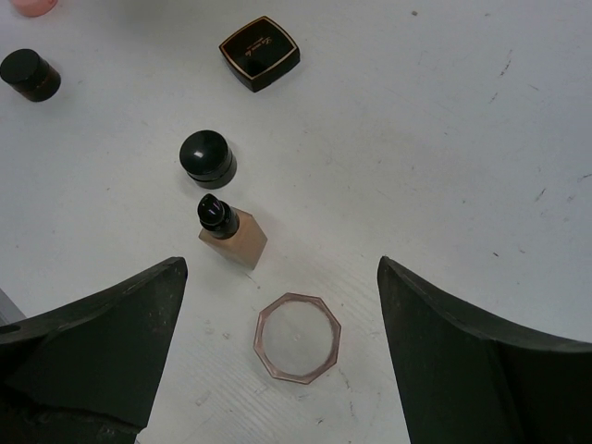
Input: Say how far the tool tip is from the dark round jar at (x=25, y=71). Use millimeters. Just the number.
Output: 401
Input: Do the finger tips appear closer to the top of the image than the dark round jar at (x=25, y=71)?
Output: no
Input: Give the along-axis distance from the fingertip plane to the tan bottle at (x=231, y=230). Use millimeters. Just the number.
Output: 76
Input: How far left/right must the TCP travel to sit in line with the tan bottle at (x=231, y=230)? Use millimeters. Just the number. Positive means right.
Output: -39
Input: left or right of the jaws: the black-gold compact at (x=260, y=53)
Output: left
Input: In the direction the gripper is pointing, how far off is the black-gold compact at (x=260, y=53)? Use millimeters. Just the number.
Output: 286
